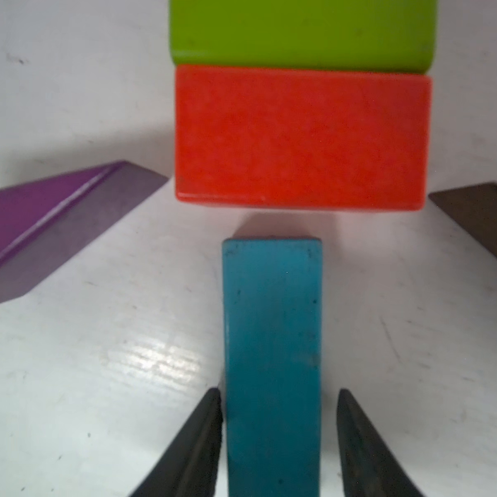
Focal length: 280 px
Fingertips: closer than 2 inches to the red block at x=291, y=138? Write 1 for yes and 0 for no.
0

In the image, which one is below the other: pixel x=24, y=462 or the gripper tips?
pixel x=24, y=462

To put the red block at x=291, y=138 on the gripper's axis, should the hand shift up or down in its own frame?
up

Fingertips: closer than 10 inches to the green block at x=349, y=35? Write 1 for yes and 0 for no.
1

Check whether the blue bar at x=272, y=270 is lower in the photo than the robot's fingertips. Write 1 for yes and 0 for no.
0

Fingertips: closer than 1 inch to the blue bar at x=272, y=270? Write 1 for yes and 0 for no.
0

